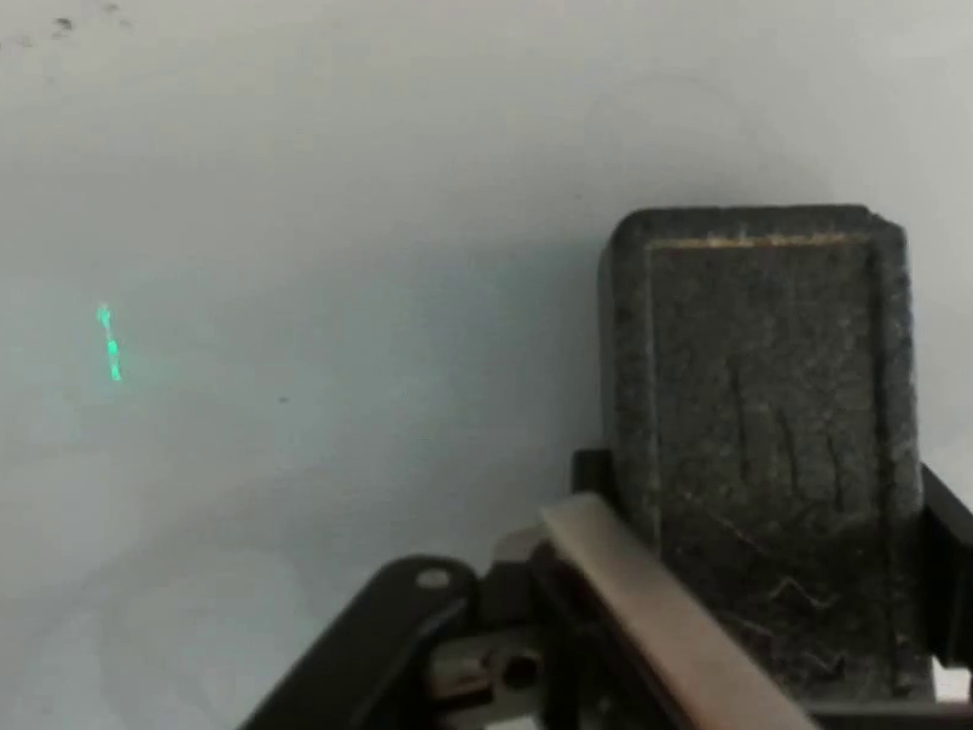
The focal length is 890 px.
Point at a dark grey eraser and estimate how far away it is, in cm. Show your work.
Location: (766, 364)
Edge pixels: (611, 463), (918, 449)
Size in the image = sqrt((918 - 611)**2 + (463 - 449)**2) = 307 px
Physical size ~ 4.9 cm
Distance = focal length * physical size / size in the image = 890 * 4.9 / 307 = 14.2 cm
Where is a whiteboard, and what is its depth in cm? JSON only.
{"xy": [355, 181], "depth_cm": 17.7}
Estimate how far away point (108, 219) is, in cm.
17.6
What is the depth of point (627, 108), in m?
0.18
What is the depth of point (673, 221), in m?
0.14
